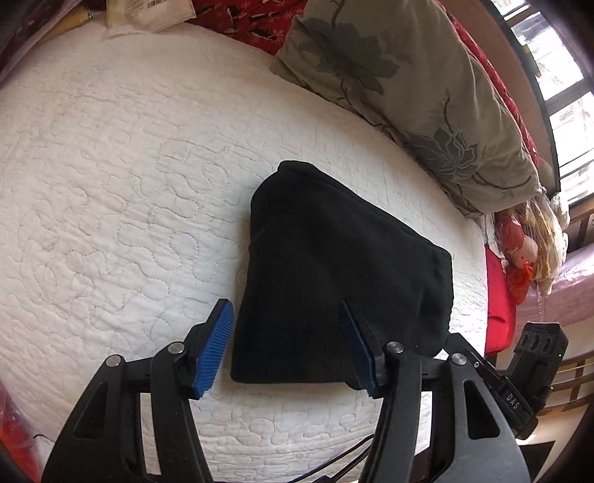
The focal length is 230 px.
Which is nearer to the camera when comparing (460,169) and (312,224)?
(312,224)

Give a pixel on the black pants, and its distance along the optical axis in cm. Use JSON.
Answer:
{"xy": [334, 268], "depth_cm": 14.5}

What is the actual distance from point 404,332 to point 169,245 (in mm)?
193

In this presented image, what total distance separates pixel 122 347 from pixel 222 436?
0.11 m

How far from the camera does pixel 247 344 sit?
5.03 inches

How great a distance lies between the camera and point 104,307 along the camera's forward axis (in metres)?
0.12

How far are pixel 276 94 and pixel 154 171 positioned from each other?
19.3cm

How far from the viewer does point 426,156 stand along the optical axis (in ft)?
1.23

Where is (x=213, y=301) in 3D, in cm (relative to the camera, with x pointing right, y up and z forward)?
(-5.4, -4.3, 16.2)

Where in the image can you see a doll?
[520,253]

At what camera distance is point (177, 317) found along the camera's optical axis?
0.15m

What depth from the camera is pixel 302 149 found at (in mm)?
243

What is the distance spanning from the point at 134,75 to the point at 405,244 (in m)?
0.35

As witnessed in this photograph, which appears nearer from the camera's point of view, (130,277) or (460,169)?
(130,277)

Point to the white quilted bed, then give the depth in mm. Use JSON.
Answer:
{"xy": [111, 185], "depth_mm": 142}

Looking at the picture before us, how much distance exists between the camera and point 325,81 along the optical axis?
290 mm

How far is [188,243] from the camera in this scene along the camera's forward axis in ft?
0.54

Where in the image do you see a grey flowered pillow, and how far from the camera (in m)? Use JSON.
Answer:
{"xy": [408, 86], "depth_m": 0.250}

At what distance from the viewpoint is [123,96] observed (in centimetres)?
16.0

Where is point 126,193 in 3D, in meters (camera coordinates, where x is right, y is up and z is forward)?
(-0.128, 0.041, 0.148)
